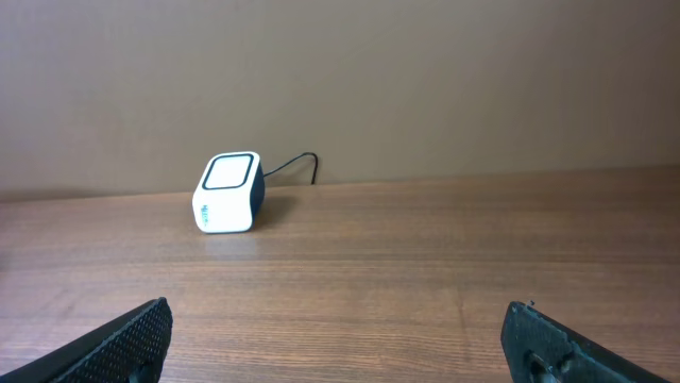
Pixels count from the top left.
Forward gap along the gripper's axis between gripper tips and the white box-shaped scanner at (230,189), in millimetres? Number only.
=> 386
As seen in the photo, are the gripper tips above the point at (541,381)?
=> yes
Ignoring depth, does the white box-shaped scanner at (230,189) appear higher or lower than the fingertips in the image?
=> higher
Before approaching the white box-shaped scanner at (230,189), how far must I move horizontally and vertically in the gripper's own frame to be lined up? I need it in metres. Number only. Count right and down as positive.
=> [-0.159, 0.137]
